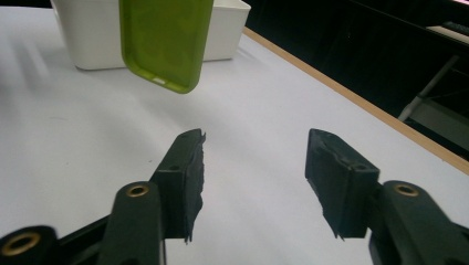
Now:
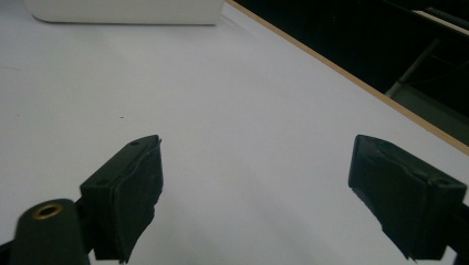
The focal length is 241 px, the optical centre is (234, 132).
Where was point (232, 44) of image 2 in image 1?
[248, 78]
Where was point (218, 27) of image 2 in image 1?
[234, 60]
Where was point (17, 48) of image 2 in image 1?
[63, 97]
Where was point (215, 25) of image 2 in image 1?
[231, 59]
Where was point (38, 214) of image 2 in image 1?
on the gripper
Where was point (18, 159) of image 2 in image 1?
[68, 203]
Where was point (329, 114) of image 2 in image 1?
hidden
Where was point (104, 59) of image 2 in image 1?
[134, 102]
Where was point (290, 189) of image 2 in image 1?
[301, 227]
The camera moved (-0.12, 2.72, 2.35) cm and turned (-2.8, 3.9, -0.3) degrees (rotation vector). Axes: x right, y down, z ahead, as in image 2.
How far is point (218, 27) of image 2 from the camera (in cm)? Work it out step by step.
In image 1: (234, 60)
Lens distortion: small
With the camera's turn undone = (234, 60) rotated by (2.8, -3.9, 0.3) degrees = (218, 47)
Disparity in y = 47 - 27 = 20 px
Pixels from centre = 47 - 132 = -85 px
Depth = (focal length · move down - pixels from centre · move ahead) / disparity = (241 · 2.72 - (-85) · 2.35) / 20 = (655.52 - (-199.75)) / 20 = 855.27 / 20 = 42.8 cm
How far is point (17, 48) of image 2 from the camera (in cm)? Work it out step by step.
In image 1: (63, 97)
Lens distortion: small
With the camera's turn undone = (63, 97) rotated by (2.8, -3.9, 0.3) degrees = (36, 82)
Disparity in y = 82 - 48 = 34 px
Pixels from centre = 82 - 132 = -50 px
Depth = (focal length · move down - pixels from centre · move ahead) / disparity = (241 · 2.72 - (-50) · 2.35) / 34 = (655.52 - (-117.5)) / 34 = 773.02 / 34 = 22.7 cm
